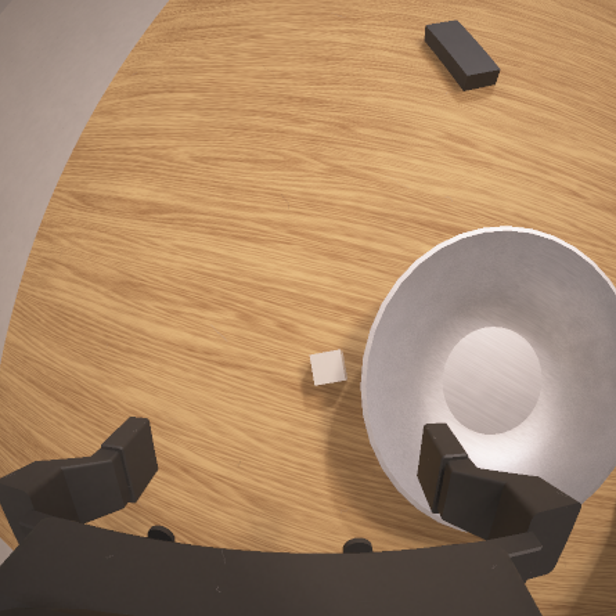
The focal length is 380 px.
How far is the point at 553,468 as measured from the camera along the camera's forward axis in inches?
8.35

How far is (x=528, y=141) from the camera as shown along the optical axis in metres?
0.282

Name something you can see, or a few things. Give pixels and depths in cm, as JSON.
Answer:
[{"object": "block", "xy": [461, 54], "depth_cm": 28.5}, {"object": "cube", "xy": [328, 367], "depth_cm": 25.8}, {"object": "bowl", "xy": [504, 363], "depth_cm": 25.2}]

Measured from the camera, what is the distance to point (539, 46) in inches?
11.74

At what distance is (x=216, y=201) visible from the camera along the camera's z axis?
0.323m

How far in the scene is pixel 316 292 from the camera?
0.292 metres

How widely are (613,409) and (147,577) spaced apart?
0.286 m

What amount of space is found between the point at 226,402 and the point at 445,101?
33.1cm

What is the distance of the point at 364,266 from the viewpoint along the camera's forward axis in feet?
0.947

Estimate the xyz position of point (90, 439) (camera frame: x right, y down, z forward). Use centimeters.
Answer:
(-20.9, 12.5, 30.6)

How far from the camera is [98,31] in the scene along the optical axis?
1.560 metres

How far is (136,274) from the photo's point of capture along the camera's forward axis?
325 mm

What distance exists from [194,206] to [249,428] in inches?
7.87

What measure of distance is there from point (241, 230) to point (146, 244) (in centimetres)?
9.7

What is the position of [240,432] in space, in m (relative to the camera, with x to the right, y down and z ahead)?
(-0.053, 0.098, 0.282)

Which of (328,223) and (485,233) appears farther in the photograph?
(328,223)

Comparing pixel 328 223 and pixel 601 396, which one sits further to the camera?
pixel 328 223
